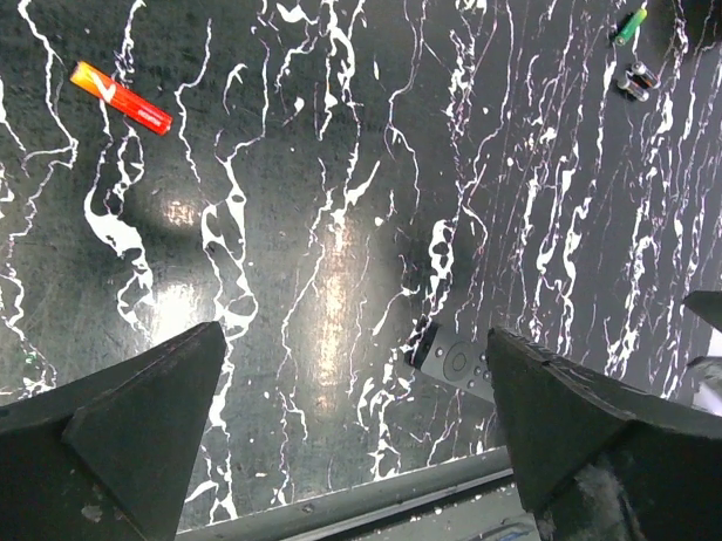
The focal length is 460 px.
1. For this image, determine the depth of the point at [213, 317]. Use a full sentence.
The camera sees the point at [213, 317] at a depth of 25.7 cm.
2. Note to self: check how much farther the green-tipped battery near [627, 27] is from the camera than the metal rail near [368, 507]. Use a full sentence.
The green-tipped battery near [627, 27] is more remote from the camera than the metal rail near [368, 507] by 6.3 cm.
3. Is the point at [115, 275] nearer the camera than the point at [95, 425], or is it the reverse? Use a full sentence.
Between the point at [115, 275] and the point at [95, 425], the one closer to the camera is the point at [95, 425].
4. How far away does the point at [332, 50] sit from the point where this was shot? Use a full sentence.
From the look of it, the point at [332, 50] is 26.9 cm from the camera.
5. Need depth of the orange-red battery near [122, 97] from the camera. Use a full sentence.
The image puts the orange-red battery near [122, 97] at a depth of 20.7 cm.
